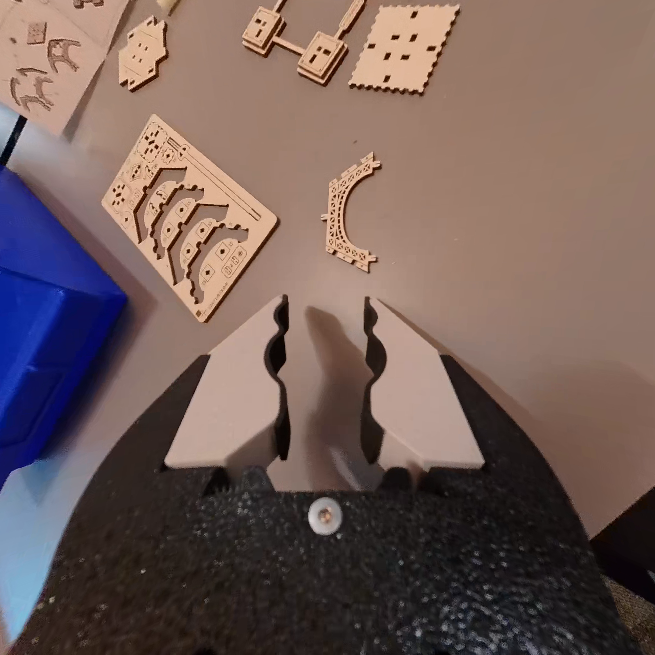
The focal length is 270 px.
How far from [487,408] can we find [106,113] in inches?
14.93

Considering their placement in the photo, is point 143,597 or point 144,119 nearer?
point 143,597

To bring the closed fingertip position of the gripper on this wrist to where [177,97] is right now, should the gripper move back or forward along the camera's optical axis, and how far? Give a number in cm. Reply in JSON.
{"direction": "forward", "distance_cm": 7.1}

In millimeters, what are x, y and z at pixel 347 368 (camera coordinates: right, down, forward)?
(11, 24, 157)

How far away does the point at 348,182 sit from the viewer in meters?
0.162

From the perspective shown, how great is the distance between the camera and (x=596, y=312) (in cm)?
11.9

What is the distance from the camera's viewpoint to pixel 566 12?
131 mm

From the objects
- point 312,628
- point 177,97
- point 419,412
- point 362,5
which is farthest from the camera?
point 177,97

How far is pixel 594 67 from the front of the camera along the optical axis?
0.125 metres

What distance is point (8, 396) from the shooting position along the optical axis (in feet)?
0.604

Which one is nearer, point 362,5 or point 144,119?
point 362,5

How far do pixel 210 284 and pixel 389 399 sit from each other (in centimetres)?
16.0

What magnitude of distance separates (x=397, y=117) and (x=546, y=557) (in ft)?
0.636

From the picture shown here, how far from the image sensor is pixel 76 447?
0.771 feet

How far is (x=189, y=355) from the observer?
19.9cm

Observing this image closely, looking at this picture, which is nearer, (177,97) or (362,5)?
(362,5)

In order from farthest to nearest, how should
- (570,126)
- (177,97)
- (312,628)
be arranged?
(177,97) → (570,126) → (312,628)

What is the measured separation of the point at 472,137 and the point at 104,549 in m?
0.202

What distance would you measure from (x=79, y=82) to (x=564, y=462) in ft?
1.524

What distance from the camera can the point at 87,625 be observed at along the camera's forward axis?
0.126 feet

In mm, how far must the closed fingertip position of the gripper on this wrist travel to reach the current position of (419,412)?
90

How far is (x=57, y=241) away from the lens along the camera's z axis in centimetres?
22.6

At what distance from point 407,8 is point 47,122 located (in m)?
0.326

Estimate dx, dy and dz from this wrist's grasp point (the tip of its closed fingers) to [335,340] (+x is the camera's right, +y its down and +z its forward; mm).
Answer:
(5, 22, 8)

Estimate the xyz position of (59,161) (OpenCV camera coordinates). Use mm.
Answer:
(-270, -168, 278)

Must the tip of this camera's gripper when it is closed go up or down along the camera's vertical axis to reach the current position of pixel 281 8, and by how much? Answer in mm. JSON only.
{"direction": "up", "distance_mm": 208}

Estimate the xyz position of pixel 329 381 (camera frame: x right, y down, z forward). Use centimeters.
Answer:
(0.1, 3.2, 16.0)
